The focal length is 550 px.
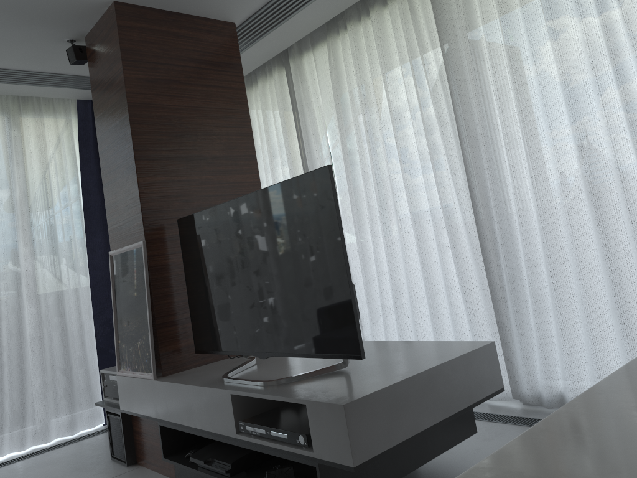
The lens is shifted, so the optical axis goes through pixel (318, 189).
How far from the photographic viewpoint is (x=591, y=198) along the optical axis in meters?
2.56

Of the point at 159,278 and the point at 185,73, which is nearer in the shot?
the point at 159,278

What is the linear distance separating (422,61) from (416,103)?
0.26m

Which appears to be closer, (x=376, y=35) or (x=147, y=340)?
(x=147, y=340)

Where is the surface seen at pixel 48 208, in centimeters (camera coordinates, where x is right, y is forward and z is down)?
(-204, 415, 14)

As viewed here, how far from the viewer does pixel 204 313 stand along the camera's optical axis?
275 cm

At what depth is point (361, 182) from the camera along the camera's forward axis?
12.5ft

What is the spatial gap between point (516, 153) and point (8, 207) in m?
3.50

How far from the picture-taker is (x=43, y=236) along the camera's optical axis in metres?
4.15

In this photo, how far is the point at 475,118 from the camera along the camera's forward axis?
10.1 ft

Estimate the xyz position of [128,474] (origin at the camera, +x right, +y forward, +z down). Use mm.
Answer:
(-1019, 2947, 1526)

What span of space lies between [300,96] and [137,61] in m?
1.42

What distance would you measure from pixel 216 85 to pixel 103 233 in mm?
1807

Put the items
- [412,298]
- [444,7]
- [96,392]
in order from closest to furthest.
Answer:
[444,7]
[412,298]
[96,392]

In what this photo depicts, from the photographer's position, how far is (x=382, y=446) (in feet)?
5.81

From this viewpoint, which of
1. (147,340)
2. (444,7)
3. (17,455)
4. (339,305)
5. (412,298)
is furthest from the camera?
(17,455)

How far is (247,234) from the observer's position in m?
2.43

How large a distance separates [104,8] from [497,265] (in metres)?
2.63

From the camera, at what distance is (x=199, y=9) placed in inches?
131

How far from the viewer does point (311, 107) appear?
4137 mm

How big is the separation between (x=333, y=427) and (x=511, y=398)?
1.65 m

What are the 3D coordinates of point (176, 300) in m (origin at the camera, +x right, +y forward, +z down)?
(-0.75, 2.93, 0.59)
